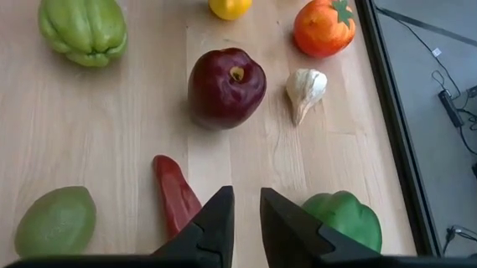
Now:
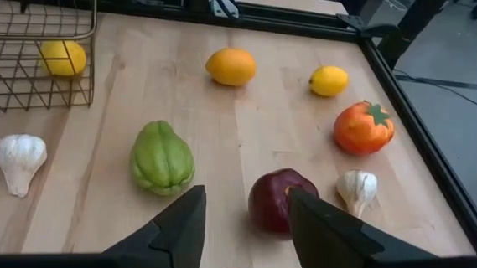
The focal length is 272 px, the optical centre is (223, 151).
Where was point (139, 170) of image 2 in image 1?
[51, 27]
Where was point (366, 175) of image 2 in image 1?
[318, 74]
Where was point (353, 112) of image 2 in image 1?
[317, 5]
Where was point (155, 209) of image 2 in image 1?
[77, 87]
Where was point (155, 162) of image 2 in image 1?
[72, 16]
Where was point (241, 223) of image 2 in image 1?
[180, 110]
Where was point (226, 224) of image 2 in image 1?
[163, 108]
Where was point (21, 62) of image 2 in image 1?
out of view
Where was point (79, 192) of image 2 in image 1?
out of view
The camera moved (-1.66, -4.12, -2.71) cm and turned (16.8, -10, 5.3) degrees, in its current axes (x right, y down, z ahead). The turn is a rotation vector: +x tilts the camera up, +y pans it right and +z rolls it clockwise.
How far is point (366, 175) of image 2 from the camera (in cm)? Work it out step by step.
Match in image 1: (318, 74)
Lens distortion: small
Corrected for the turn = (318, 74) rotated by (-16.8, 10, -5.3) degrees = (365, 142)
Shift in y = 142 - 175 = -33 px
Pixels from centre = 142 - 151 = -9 px
Depth = (focal length * move down - pixels from centre * move ahead) / shift = (272 * (-4.12) - (-9) * (-2.71)) / (-33) = (-1120.64 - 24.39) / (-33) = -1145.03 / (-33) = 34.7 cm
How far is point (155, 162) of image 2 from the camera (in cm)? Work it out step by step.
Match in image 1: (72, 16)
Lens distortion: small
Corrected for the turn = (72, 16) rotated by (-16.8, 10, -5.3) degrees = (132, 121)
Shift in y = 121 - 162 = -41 px
Pixels from centre = 121 - 151 = -30 px
Depth = (focal length * move down - pixels from centre * move ahead) / shift = (272 * (-4.12) - (-30) * (-2.71)) / (-41) = (-1120.64 - 81.3) / (-41) = -1201.94 / (-41) = 29.3 cm
